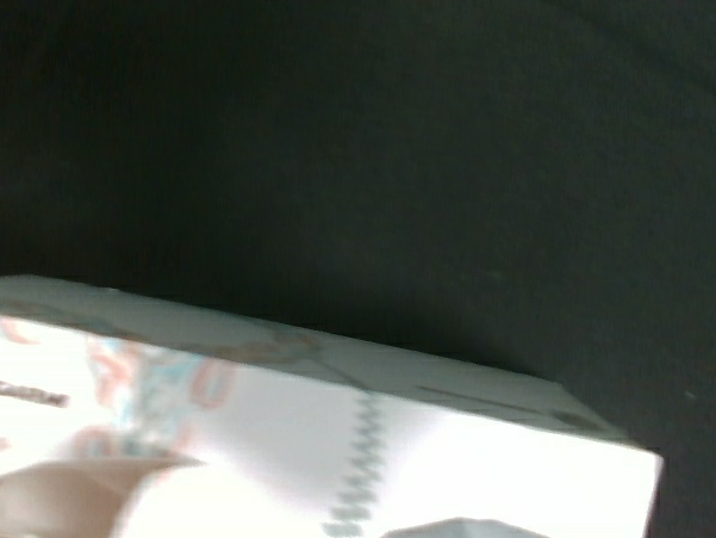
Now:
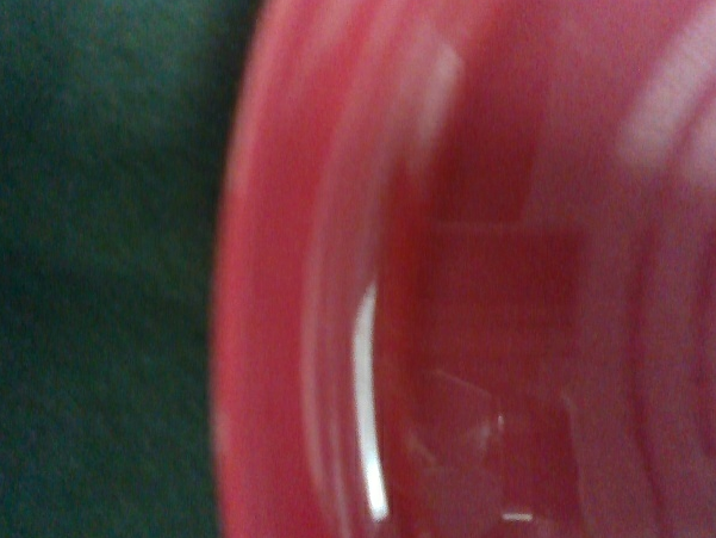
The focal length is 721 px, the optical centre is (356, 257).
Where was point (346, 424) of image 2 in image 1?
out of view
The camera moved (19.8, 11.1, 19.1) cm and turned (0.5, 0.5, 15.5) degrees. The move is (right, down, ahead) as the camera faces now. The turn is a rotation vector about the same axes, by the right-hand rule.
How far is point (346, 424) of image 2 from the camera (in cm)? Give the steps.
Same point in image 1: out of view, so can't triangulate
Depth by eye ~ 8.5 cm
